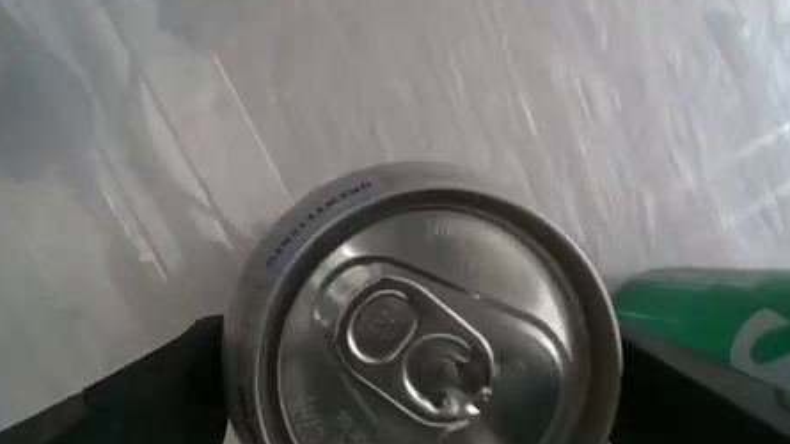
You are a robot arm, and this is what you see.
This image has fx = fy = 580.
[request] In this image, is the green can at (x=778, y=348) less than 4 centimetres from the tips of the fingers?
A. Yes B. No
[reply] B.
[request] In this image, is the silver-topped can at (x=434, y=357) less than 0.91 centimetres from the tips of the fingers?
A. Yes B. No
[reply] B.
